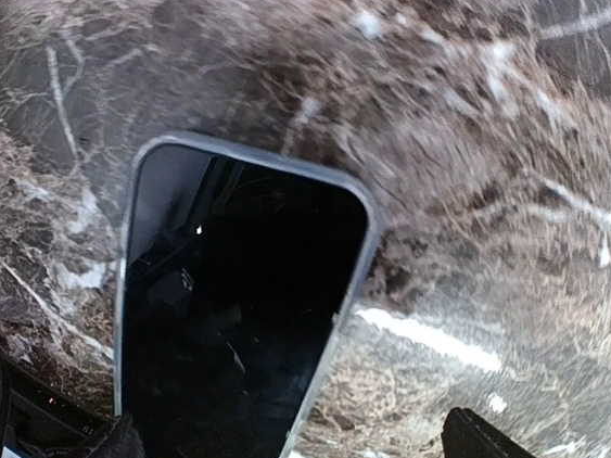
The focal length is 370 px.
Looking through the camera, the surface at (139, 381) is about 124 mm away.
The estimated depth of the surface at (229, 217) from the camera is 104 mm.
The distance between the lens and the surface at (357, 189) is 100 mm.
The z-distance from the camera to the surface at (157, 340) is 118 mm.
Seen from the camera, the surface at (258, 170) lies at a depth of 100 mm.
The camera is separated from the surface at (216, 181) by 101 mm.
